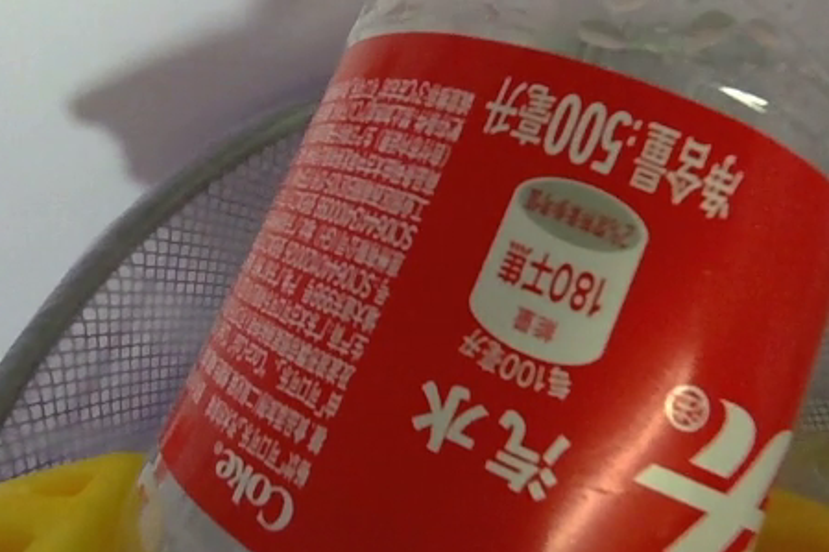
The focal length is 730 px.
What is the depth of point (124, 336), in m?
0.177
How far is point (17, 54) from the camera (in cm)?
18.5
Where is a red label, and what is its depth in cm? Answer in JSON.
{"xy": [497, 384], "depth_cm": 6.0}
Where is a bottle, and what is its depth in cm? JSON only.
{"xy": [480, 421], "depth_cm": 6.0}
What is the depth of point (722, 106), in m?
0.062
